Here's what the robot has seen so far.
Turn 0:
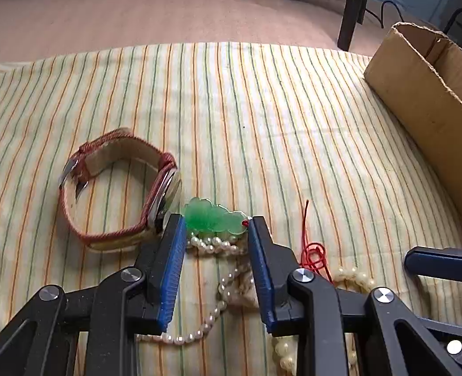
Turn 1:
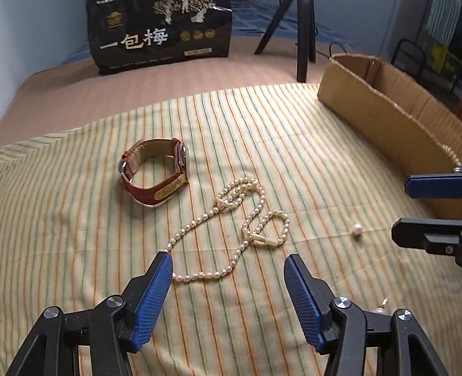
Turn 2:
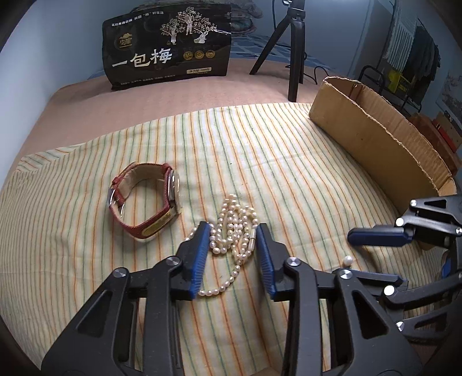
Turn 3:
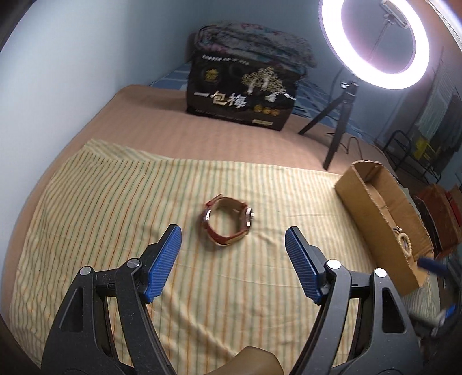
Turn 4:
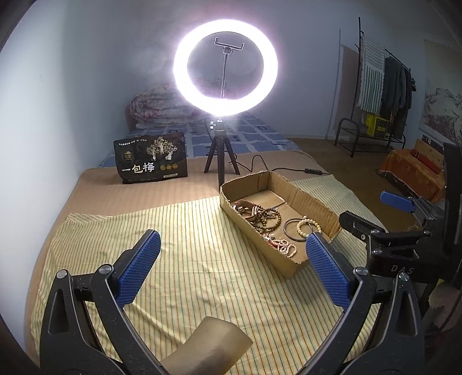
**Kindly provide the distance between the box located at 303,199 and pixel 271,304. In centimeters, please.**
26.5 cm

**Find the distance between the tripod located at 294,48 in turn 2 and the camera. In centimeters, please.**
22.2 cm

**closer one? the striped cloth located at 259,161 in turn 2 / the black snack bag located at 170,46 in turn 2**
The striped cloth

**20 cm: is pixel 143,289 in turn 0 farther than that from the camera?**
Nope

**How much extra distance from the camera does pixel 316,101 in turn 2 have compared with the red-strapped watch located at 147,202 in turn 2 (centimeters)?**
6.7 cm

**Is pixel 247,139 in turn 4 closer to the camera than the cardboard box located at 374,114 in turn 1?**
Nope

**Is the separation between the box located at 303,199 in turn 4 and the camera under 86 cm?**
Yep

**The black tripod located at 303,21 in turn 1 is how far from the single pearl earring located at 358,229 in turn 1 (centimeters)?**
31.2 cm

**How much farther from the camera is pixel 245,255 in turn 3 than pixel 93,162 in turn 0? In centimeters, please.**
6.5 cm

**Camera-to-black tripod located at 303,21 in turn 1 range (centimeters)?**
27.0 cm

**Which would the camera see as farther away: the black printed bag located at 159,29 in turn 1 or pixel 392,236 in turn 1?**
The black printed bag located at 159,29 in turn 1

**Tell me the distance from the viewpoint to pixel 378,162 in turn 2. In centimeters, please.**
14.9 cm

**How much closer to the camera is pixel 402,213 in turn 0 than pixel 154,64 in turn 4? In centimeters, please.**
100.4 cm

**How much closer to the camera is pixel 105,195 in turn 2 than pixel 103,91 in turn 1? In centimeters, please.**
15.0 cm

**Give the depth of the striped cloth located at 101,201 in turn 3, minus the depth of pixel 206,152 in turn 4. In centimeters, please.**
-59.7 cm

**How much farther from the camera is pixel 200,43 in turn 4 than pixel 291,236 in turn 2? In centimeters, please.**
20.8 cm

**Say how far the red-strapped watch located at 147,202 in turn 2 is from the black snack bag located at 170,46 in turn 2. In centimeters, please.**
27.6 cm

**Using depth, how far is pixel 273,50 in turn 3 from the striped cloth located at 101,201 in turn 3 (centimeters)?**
109.7 cm

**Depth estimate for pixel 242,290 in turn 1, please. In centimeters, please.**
13.1 cm

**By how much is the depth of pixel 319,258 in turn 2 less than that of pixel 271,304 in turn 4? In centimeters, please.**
13.3 cm

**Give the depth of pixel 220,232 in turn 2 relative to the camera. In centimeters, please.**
12.1 cm

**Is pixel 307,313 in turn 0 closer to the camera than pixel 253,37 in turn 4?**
Yep

